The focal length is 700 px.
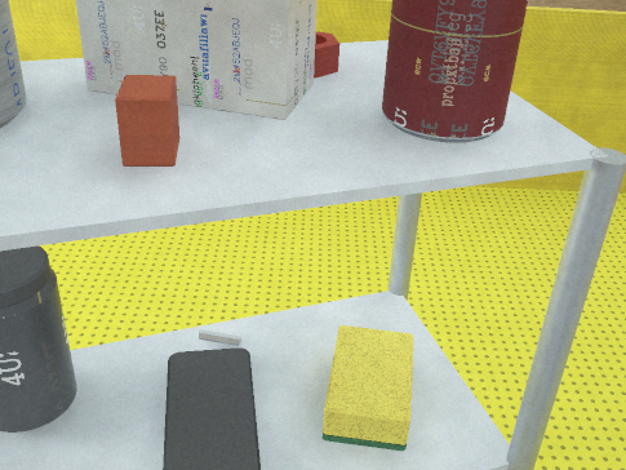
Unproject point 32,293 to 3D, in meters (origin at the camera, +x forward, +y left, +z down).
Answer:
(0.482, 0.190, 0.040)

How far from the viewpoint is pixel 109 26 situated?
40.8 centimetres

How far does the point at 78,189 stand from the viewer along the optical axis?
333 millimetres

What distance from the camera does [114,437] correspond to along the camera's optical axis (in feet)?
1.76

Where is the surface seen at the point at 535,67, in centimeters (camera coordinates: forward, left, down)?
(130.9, -42.3, -31.9)

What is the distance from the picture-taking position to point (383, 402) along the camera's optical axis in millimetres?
527

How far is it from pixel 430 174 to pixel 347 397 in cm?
23.1

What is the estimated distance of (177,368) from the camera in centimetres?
58.7

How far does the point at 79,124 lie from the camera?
39.4 centimetres

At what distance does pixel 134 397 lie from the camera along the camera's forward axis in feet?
1.87

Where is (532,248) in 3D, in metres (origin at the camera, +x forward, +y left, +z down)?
(1.259, -0.400, 0.025)

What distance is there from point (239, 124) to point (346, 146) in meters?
0.07

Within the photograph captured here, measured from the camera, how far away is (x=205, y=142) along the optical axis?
0.38m

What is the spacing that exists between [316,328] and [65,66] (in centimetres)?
31.6

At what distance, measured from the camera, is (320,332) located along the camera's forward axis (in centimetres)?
64.3
